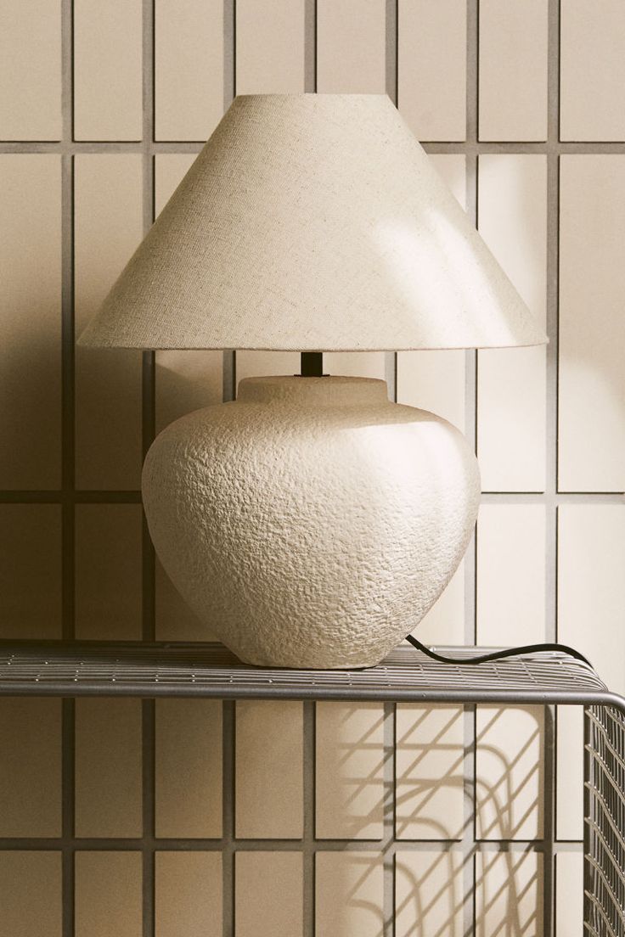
Input: To pick up the table lamp, how wide is it across?
Output: About 0.38 metres.
Input: To pick up the white ceramic vase shape, how wide is it across?
Output: About 0.27 metres.
Input: To pick up the beige rectangular tile at (x=93, y=282), how wide is it across?
Output: About 0.07 metres.
Input: What's the depth of the beige rectangular tile at (x=93, y=282) in this frame?
Output: Somewhere near 1.67 metres.
Input: Estimate depth: the black electrical cord.
Output: Somewhere near 1.54 metres.
